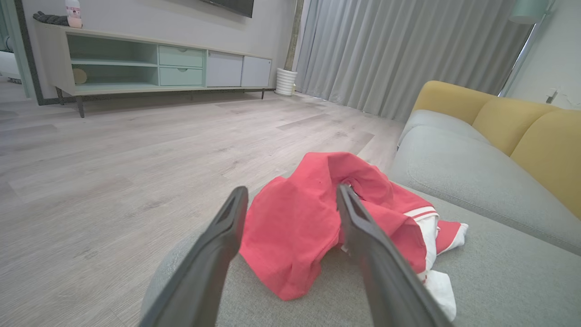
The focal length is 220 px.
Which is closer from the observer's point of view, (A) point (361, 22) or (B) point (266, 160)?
(B) point (266, 160)

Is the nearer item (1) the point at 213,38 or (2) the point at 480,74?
(1) the point at 213,38

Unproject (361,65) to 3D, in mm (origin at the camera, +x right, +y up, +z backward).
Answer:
(1127, 1725, -3495)

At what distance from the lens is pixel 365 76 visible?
3532 mm

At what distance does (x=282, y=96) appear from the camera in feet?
11.24

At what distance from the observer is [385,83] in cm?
341.9

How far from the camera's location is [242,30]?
255.8cm

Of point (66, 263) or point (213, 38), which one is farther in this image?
point (213, 38)

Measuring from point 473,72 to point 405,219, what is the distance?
3.84 meters

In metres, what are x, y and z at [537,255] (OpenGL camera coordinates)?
(0.411, -0.136, -0.345)

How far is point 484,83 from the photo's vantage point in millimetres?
2877

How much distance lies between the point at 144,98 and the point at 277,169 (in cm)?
157.3

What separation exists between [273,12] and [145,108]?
7.113 feet

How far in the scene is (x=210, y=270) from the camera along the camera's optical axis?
0.07 m

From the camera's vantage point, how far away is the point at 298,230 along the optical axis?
21.7cm

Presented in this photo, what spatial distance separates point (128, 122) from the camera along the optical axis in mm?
1448

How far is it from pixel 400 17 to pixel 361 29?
1.783 ft
